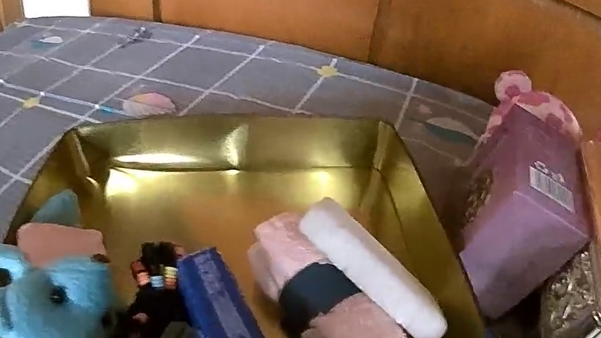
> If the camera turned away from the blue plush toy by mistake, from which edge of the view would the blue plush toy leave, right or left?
left
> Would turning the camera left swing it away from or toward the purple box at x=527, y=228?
away from
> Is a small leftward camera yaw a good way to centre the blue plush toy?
yes
